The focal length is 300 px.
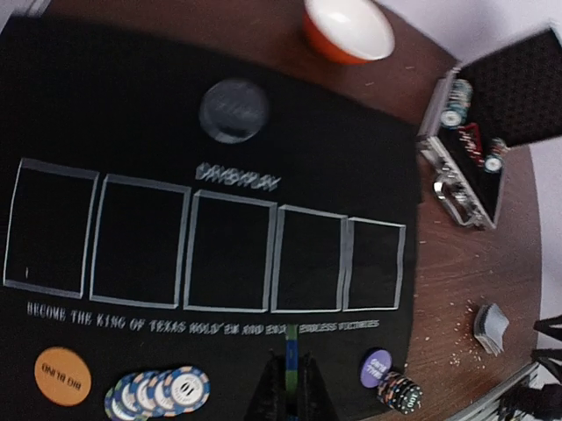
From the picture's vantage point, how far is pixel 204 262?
0.752 ft

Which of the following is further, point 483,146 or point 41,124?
point 483,146

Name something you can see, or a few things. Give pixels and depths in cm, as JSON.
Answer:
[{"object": "blue-green poker chip", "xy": [291, 355], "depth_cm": 8.9}, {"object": "mat", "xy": [219, 228], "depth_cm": 23.9}]

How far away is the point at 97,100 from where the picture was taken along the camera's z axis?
0.646 feet

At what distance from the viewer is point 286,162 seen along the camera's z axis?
27.4 cm

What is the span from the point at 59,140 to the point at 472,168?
1.819 ft

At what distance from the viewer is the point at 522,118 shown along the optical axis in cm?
41.1

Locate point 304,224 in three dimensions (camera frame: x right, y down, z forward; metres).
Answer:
(0.014, 0.005, 0.274)

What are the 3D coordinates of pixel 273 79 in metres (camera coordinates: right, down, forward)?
(-0.016, -0.142, 0.277)

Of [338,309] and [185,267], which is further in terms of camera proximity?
[338,309]

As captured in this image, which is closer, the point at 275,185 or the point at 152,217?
the point at 152,217

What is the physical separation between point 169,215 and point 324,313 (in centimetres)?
16.7

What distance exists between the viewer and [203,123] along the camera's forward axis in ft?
0.789

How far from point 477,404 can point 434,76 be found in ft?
2.011

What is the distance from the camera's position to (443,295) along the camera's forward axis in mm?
370

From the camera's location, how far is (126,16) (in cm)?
21.7

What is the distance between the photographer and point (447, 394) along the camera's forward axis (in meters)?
0.363

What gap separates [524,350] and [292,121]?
768 millimetres
